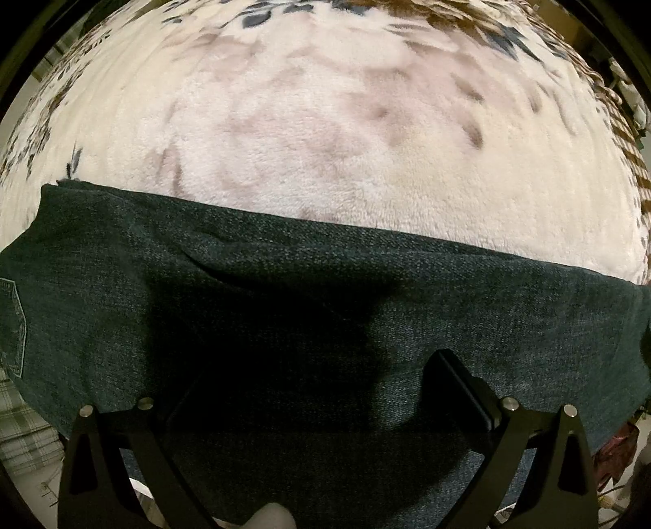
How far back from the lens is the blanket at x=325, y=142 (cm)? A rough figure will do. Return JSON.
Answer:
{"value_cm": 10}
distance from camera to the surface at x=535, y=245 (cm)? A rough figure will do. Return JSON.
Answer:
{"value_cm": 9}
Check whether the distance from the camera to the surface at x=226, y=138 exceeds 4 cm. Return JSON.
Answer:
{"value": true}
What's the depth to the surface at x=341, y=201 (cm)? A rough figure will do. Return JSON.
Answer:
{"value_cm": 10}
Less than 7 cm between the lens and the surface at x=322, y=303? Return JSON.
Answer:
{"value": false}
